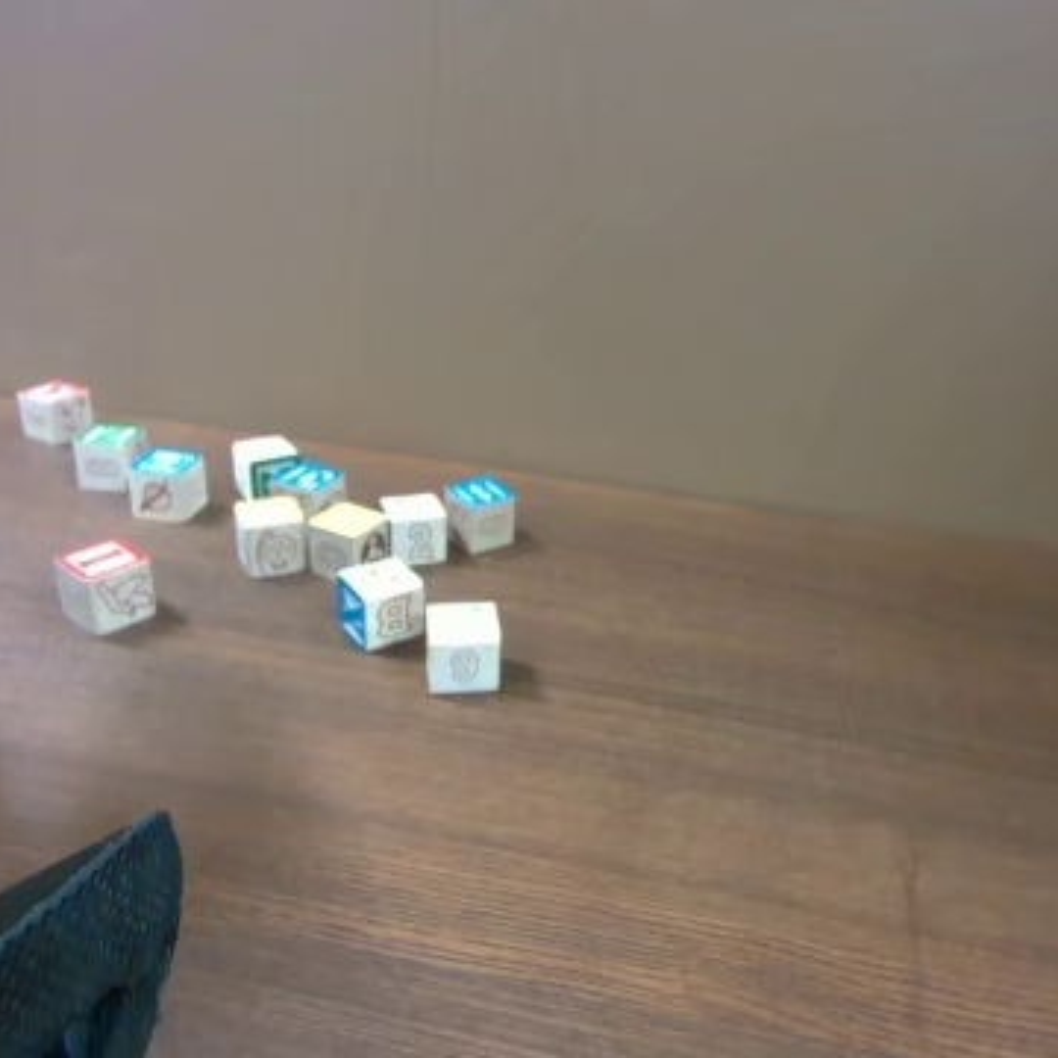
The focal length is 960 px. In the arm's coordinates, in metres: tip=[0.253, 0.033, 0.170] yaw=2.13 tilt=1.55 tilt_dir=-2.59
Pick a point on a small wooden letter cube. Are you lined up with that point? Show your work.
Small wooden letter cube: at (268, 518)
Where the gripper would land, going straight down: below the image
Gap right in the image ≈ -0.174 m
Gap up in the image ≈ 0.365 m
Image right, in the arm's axes = (cos(yaw), sin(yaw)) = (cos(2.13), sin(2.13)) = (-0.531, 0.848)
Image up, in the arm's axes = (-sin(yaw), cos(yaw)) = (-0.848, -0.531)
Move = gap right × image right + gap up × image up = -0.174 × (-0.531, 0.848) + 0.365 × (-0.848, -0.531) = (-0.217, -0.341) m
New position = tip + move = (0.253, 0.033) + (-0.217, -0.341) = (0.036, -0.308) m
Length of the move = √((-0.217)² + (-0.341)²) = 0.404 m
Lined up (within 0.02 m)? 0.404 ≥ 0.02, so no
